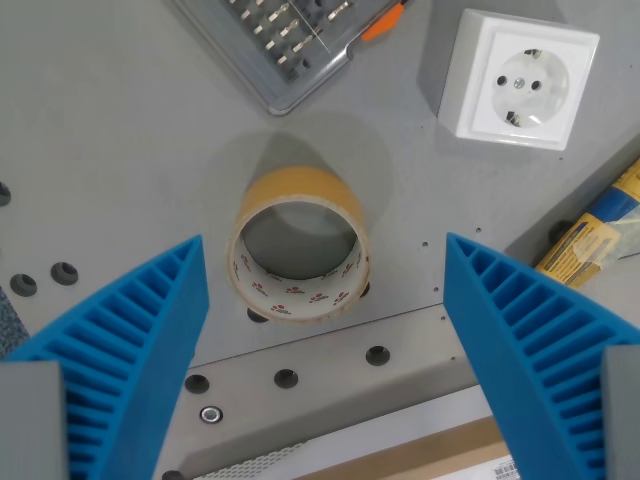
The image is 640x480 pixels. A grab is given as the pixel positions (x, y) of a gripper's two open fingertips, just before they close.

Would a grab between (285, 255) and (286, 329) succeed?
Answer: Yes

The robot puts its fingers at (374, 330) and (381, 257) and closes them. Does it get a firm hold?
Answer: No

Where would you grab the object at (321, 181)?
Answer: [[337, 243], [385, 244]]

